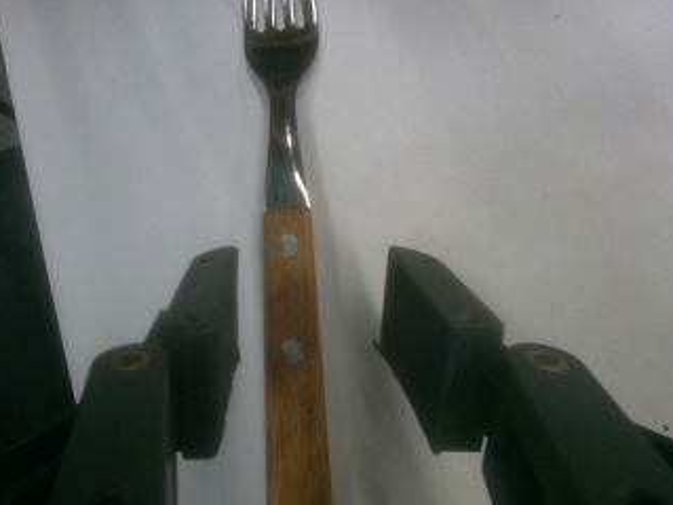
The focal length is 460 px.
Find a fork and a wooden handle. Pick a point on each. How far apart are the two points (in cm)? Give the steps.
Fork: at (298, 356), depth ≈ 11.4 cm
Wooden handle: at (298, 480), depth ≈ 10.8 cm
Difference in the image plane ≈ 2.8 cm
Depth difference = 11.4 - 10.8 = 0.6 cm
Distance = sqrt(difference in the image plane^2 + depth difference^2) = sqrt(2.8^2 + 0.6^2) = 2.9 cm
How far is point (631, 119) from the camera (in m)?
0.129
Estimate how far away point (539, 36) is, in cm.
13.8
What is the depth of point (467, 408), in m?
0.074
